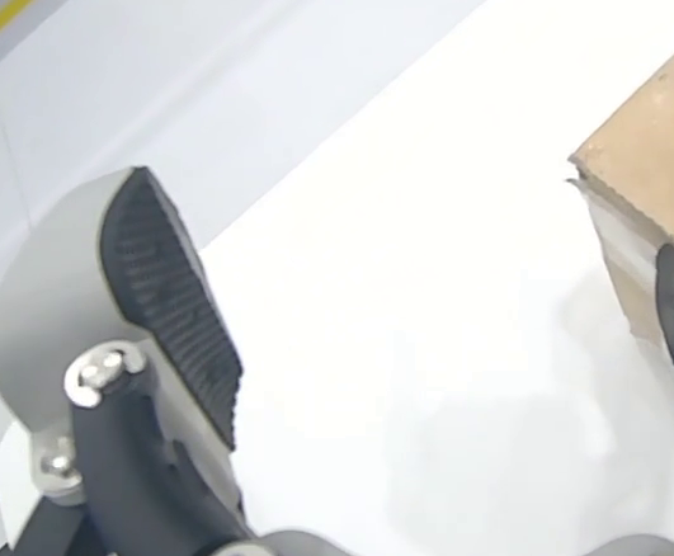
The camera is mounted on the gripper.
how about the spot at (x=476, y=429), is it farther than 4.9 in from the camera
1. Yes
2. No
1
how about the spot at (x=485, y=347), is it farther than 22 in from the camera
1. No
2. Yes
1
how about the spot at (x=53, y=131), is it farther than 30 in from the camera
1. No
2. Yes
2
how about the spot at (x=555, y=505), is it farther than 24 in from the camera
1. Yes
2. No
2
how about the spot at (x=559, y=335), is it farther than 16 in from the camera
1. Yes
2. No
2
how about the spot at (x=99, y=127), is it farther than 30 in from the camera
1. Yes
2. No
1
